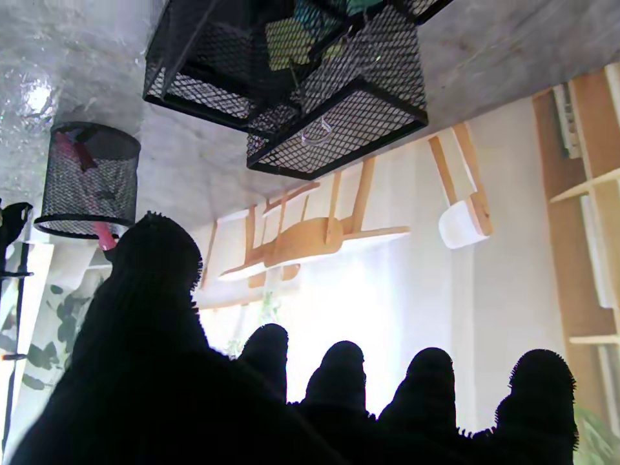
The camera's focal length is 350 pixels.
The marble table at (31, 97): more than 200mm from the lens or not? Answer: yep
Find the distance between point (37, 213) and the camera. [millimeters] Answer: ~629mm
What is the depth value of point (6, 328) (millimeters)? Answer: ~1224mm
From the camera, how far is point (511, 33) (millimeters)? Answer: ~247mm
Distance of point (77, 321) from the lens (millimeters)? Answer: ~1029mm
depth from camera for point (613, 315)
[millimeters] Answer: ~226mm
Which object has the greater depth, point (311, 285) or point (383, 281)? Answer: point (311, 285)
